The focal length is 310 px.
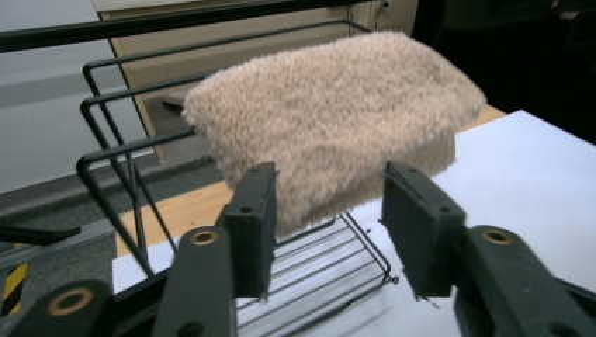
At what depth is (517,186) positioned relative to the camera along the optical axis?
47.7 cm

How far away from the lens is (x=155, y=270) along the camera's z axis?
366 millimetres

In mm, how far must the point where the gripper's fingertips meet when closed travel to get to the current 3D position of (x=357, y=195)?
36

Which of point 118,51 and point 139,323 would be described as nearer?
point 139,323

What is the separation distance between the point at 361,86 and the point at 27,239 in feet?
4.331

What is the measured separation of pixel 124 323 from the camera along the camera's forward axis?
5.8cm

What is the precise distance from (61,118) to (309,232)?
3.895ft

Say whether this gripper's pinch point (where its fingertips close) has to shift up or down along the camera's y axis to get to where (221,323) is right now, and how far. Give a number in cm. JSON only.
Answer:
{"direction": "down", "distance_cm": 1.6}

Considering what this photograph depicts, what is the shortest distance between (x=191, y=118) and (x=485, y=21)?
0.139 meters

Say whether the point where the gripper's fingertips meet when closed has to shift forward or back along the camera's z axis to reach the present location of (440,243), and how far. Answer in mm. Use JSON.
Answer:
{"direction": "back", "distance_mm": 42}

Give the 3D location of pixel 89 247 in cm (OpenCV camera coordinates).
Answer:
(-77.0, 29.7, 112.0)

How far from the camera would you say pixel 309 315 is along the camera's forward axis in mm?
326

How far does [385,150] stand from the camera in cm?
14.0

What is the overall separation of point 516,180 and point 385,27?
1352 mm

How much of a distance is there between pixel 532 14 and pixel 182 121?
5.638 ft

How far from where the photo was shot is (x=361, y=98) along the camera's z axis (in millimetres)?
147

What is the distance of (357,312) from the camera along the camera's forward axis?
1.077 feet

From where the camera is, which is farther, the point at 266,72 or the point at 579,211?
the point at 579,211

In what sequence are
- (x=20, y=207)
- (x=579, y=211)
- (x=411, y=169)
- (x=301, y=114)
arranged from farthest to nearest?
1. (x=20, y=207)
2. (x=579, y=211)
3. (x=301, y=114)
4. (x=411, y=169)

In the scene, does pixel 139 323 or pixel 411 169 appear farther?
pixel 411 169

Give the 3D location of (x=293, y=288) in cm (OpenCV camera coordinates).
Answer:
(-0.4, 13.9, 34.9)

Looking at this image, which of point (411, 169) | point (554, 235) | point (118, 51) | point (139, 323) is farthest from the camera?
point (118, 51)

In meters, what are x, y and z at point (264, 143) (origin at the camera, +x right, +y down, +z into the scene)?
(-0.014, -0.010, 0.132)

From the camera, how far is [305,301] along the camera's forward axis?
338 millimetres

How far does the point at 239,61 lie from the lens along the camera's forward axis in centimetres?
137.0

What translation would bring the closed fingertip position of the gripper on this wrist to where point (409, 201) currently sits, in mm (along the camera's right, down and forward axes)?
(20, 2, -30)

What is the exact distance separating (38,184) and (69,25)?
77.9 centimetres
